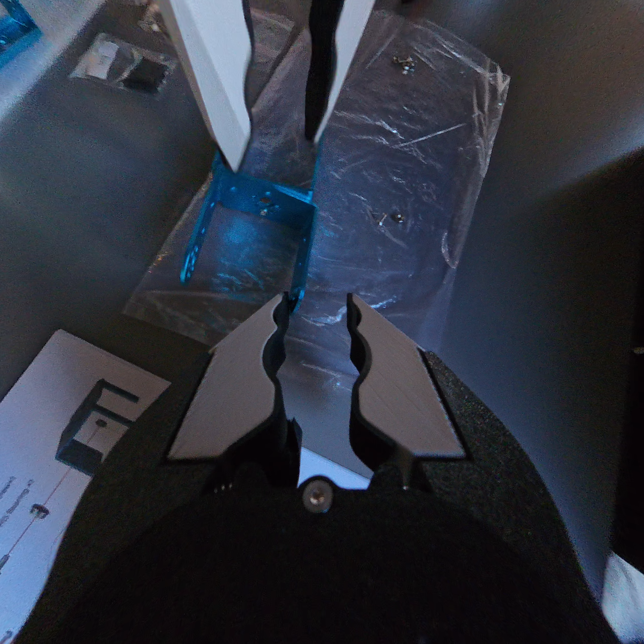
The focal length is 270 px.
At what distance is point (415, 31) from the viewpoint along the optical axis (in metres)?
0.230

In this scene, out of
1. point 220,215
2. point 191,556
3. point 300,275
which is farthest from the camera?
point 220,215

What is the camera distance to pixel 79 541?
1.91 inches

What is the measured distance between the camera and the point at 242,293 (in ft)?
0.530

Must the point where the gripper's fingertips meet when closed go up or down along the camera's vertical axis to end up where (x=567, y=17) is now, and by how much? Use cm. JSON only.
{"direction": "up", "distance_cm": 27.8}

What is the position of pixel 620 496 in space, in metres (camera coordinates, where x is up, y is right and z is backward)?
(-0.104, 0.178, -0.162)

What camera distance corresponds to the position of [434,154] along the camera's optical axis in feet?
0.666

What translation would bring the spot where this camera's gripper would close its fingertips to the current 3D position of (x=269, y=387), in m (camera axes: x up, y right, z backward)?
(-0.034, -0.016, 0.073)

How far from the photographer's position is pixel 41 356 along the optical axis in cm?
14.1

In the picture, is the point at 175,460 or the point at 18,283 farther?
the point at 18,283

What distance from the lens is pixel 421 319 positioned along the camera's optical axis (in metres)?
0.171

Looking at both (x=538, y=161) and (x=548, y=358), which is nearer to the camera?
(x=548, y=358)

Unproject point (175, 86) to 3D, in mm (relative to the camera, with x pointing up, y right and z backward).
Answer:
(166, -103, -190)

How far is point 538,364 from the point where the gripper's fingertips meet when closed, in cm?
14.7

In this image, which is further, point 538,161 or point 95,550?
point 538,161

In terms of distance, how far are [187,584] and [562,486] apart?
0.675 ft

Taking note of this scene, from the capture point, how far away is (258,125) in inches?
7.51

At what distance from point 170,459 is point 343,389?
0.105 meters

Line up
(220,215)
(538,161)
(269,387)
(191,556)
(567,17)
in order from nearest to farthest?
(191,556) → (269,387) → (220,215) → (538,161) → (567,17)

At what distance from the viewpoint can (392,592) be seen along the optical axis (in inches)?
1.60

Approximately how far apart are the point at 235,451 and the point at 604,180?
1.064ft

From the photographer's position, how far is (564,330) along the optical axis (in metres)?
0.182

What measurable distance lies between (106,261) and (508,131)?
0.305 meters

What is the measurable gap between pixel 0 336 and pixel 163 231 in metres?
0.098

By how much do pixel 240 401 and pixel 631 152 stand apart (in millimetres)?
361

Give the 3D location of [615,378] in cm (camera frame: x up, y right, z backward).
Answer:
(-3.7, 19.3, -17.8)

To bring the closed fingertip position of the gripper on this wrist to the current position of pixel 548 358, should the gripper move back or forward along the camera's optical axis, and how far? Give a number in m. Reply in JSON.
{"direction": "forward", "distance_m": 0.023}
